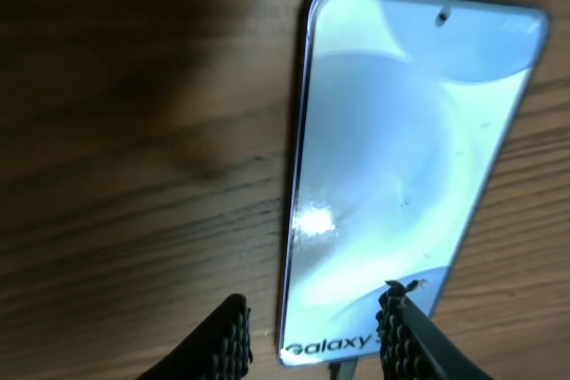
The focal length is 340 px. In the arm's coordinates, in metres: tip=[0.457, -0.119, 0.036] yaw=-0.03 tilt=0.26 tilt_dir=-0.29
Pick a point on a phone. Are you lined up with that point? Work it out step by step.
Phone: at (420, 64)
Spot straight below the gripper: (277, 232)
Offset right in the picture: about 0.041 m
Offset up in the picture: about 0.060 m
Picture right, in the arm's axes = (cos(yaw), sin(yaw)) = (cos(-0.03), sin(-0.03)) = (1.000, -0.030)
Picture up, in the arm's axes = (-sin(yaw), cos(yaw)) = (0.030, 1.000)
Move = offset right * picture right + offset up * picture up = 0.041 * (1.000, -0.030) + 0.060 * (0.030, 1.000) = (0.043, 0.059) m
Goal = tip + move = (0.457, -0.119) + (0.043, 0.059) = (0.500, -0.060) m
Distance to move = sqrt(0.043^2 + 0.059^2) = 0.073 m
Lined up (within 0.02 m)? 0.073 >= 0.02, so no
